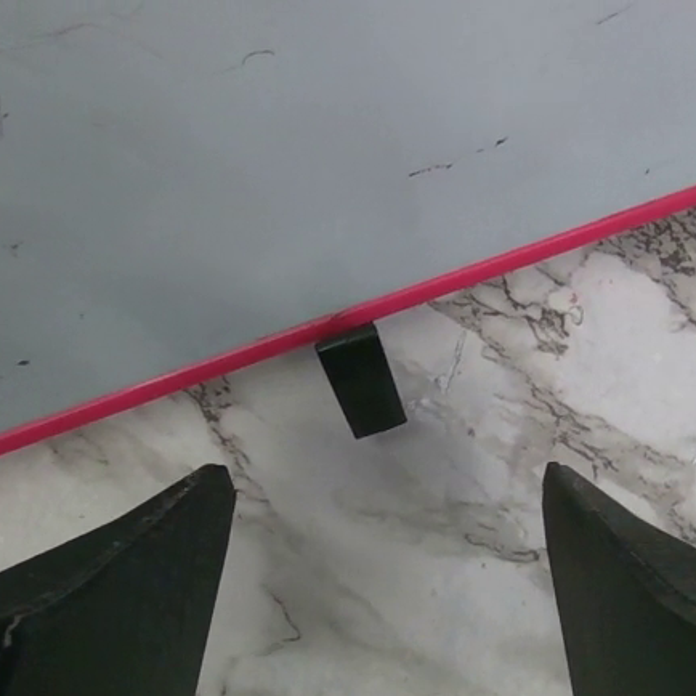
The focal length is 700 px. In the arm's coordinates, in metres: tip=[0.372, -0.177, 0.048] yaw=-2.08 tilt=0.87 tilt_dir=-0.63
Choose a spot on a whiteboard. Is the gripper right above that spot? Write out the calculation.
Whiteboard: pixel (69, 188)
Going straight down, the gripper lands at: (372, 464)
Error right in the picture ~ -0.052 m
Error up in the picture ~ 0.051 m
Picture right, in the arm's axes = (cos(yaw), sin(yaw)) = (cos(-2.08), sin(-2.08)) = (-0.487, -0.873)
Picture up, in the arm's axes = (-sin(yaw), cos(yaw)) = (0.873, -0.487)
Move = error right * picture right + error up * picture up = -0.052 * (-0.487, -0.873) + 0.051 * (0.873, -0.487) = (0.070, 0.021) m
Target = tip + move = (0.372, -0.177) + (0.070, 0.021) = (0.442, -0.156) m
Distance to move = sqrt(0.070**2 + 0.021**2) = 0.073 m
Lined up (within 0.02 m)? 0.073 >= 0.02, so no
